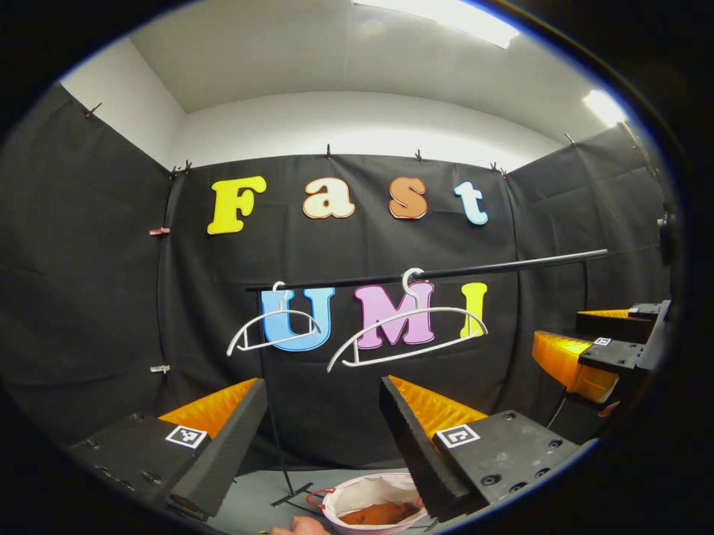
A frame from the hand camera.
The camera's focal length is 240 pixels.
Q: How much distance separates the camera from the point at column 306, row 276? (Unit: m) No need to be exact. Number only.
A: 1.00
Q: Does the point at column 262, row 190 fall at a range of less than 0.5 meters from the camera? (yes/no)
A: No.
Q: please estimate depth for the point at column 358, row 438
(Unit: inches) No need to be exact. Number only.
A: 34
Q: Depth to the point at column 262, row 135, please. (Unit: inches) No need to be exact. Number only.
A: 56
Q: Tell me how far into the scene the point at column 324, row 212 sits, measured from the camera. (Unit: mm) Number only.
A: 1077
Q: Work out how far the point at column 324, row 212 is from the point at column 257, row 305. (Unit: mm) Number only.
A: 565
